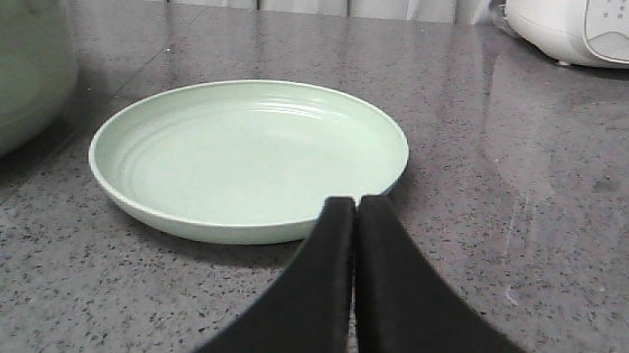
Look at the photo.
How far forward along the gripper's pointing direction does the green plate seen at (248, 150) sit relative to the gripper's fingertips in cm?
Along where the gripper points, the separation between its tips and the green plate seen at (248, 150) is 24.8 cm.
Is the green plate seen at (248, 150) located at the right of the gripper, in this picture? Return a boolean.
false
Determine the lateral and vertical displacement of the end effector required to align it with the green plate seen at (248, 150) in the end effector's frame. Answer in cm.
The in-plane displacement from the gripper axis to the green plate seen at (248, 150) amounts to 7.3 cm left and 10.3 cm down.
